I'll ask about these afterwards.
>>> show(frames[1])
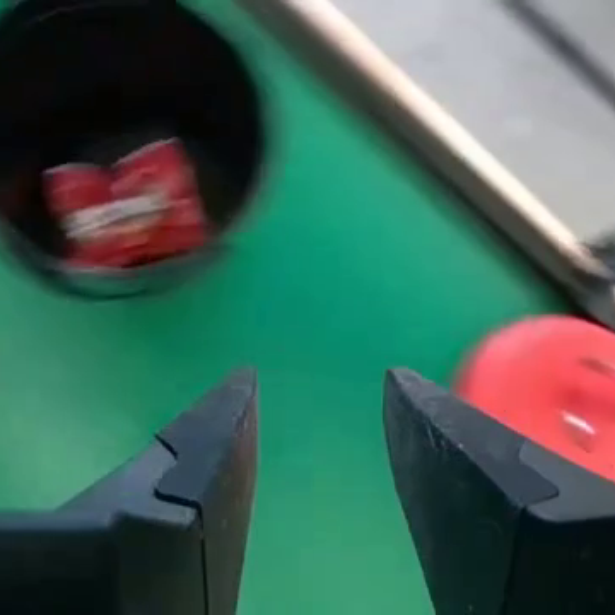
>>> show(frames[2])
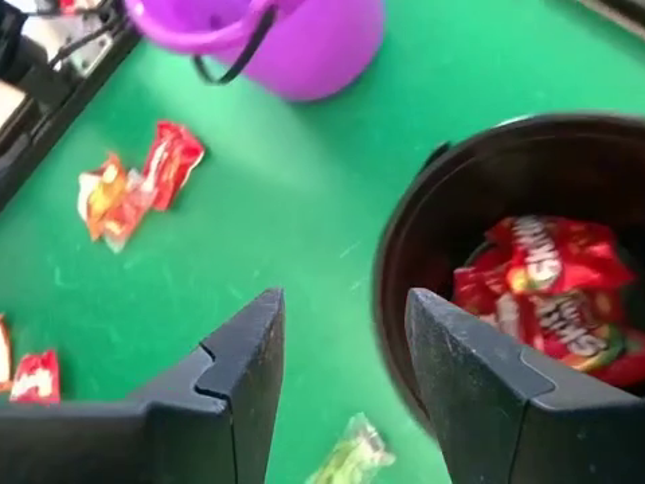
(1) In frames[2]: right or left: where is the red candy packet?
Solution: right
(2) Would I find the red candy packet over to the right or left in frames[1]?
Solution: left
